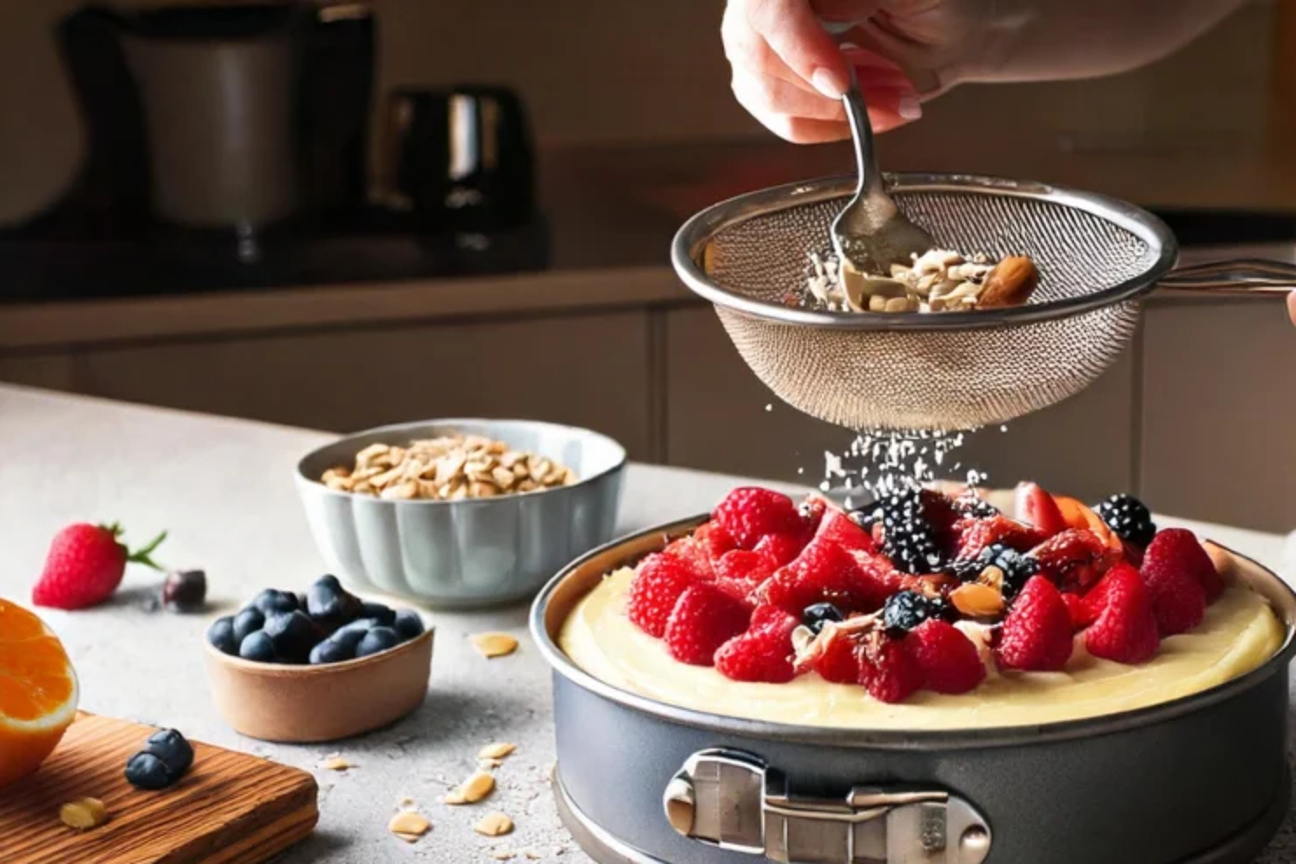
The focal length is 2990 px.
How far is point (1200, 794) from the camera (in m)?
0.79
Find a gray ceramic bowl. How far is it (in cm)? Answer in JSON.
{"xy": [464, 527], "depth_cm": 95.1}
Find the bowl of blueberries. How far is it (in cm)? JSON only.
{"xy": [317, 663], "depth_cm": 87.2}
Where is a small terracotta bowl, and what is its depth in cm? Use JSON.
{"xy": [320, 691], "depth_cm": 86.6}
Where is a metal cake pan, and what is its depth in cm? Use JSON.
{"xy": [912, 796], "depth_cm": 75.5}
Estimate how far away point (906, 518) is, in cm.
86.7
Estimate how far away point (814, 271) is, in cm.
92.6
